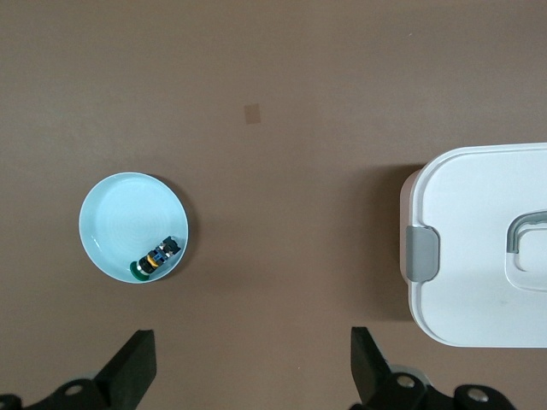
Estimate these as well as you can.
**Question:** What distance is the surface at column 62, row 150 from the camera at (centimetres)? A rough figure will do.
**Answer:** Roughly 55 centimetres.

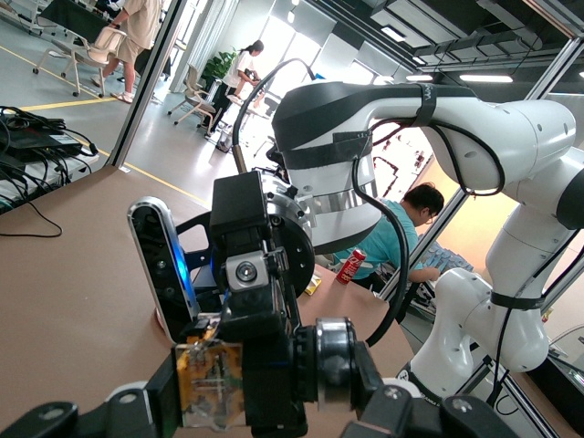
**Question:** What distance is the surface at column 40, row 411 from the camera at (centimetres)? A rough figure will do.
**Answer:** Roughly 10 centimetres.

